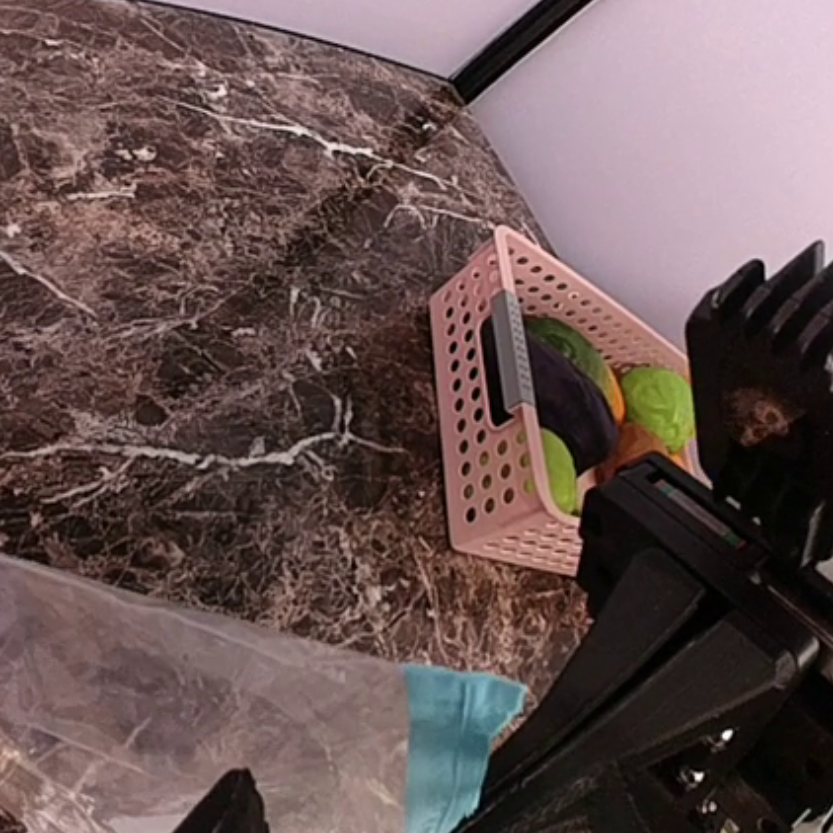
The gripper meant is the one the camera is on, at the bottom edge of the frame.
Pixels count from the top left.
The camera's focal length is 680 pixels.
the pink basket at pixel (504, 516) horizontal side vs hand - right
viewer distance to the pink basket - 362 millimeters
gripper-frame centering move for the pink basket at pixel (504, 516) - 44 millimeters right, 97 millimeters down
